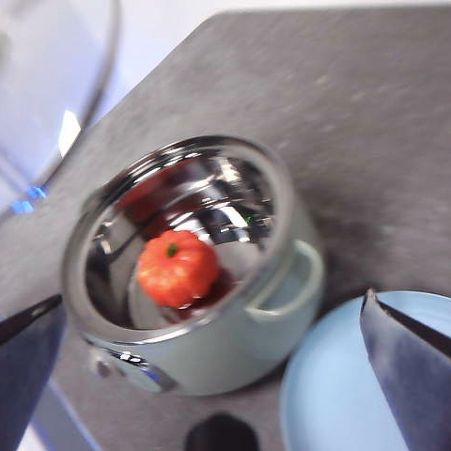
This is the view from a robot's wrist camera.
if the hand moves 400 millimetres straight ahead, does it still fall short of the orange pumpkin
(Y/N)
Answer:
N
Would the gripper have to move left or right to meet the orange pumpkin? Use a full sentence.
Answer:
The side of the gripper that the orange pumpkin is on is the left.
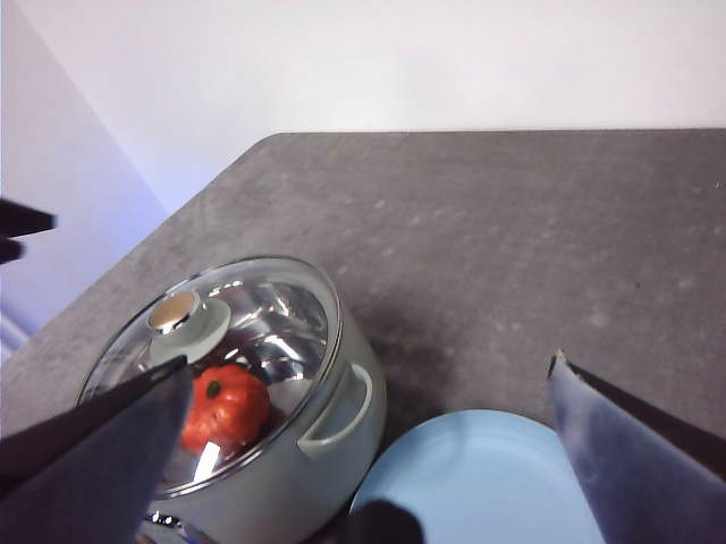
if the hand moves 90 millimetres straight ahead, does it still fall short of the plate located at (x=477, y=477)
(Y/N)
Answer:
Y
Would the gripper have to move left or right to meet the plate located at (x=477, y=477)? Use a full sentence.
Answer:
The side of the gripper that the plate located at (x=477, y=477) is on is the right.
